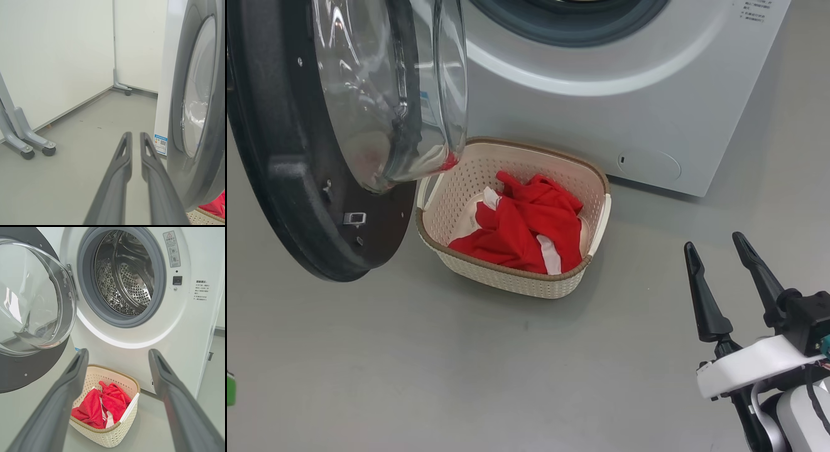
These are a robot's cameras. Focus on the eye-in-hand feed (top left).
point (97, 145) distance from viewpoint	83 centimeters.
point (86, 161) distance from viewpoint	75 centimeters.
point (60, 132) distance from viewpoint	91 centimeters.
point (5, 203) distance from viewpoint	58 centimeters.
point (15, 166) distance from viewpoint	71 centimeters.
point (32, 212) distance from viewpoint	55 centimeters.
